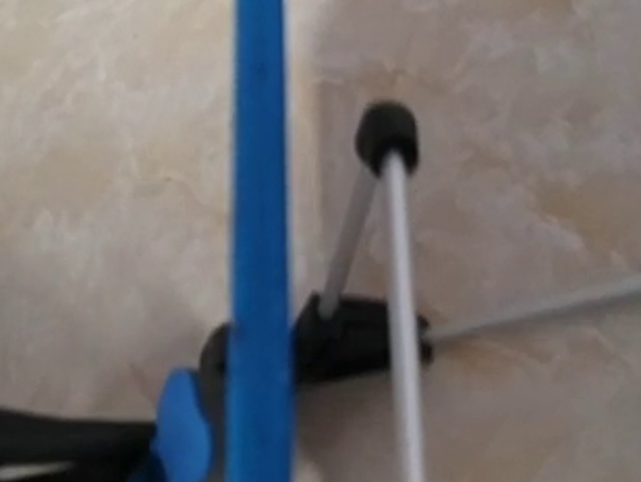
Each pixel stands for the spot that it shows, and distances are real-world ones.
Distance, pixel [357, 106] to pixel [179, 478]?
14.4 cm
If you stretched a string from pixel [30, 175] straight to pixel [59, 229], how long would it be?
4.0 cm
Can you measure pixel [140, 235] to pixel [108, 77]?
8.7 cm
